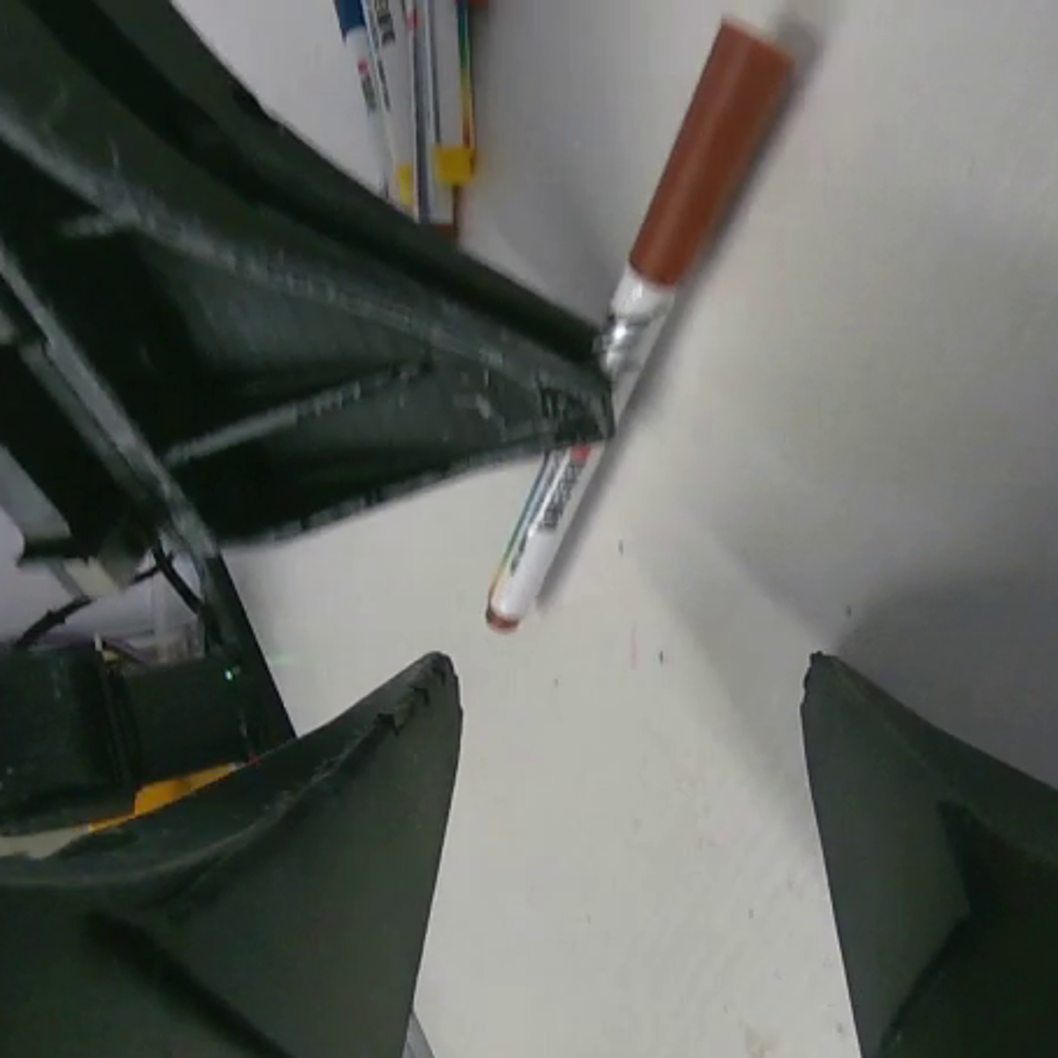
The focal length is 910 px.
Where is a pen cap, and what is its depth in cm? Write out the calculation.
Position in the image: (742, 82)
Endpoints: (675, 145), (744, 172)
Size in the image = √((744 − 675)² + (172 − 145)²) = 74 px
True size ≈ 1.1 cm
Distance = focal length × true size / size in the image = 910 × 1.1 / 74 = 13.5 cm
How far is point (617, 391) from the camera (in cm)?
17.3
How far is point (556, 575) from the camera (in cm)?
22.0
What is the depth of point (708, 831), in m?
0.186
